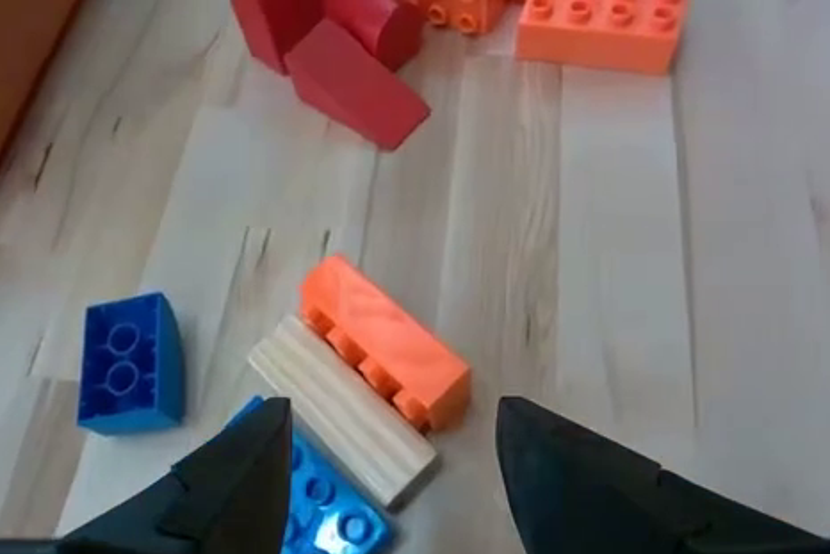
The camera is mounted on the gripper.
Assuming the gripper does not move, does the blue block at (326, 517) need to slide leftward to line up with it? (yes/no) no
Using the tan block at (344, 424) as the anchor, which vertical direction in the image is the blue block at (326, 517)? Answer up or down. down
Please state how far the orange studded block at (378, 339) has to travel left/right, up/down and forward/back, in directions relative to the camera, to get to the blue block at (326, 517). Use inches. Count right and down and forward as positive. [-0.7, +2.2, -0.3]
